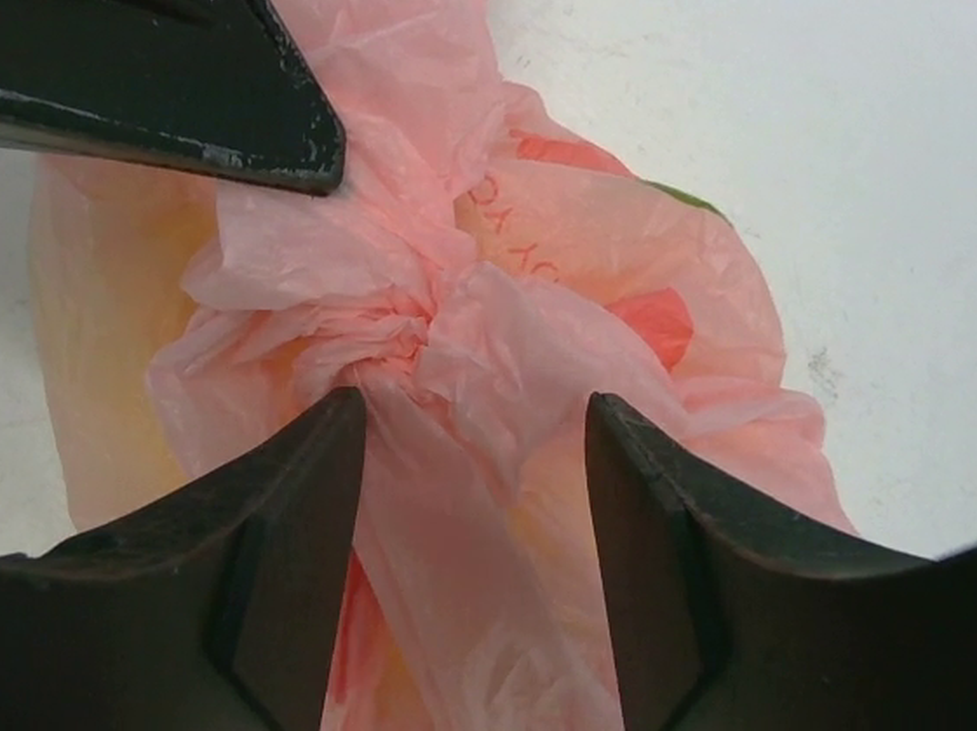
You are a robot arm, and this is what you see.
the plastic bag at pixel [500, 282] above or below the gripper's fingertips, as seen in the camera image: above
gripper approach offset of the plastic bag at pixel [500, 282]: 18 mm
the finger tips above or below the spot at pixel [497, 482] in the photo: above
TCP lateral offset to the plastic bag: 6 mm to the right
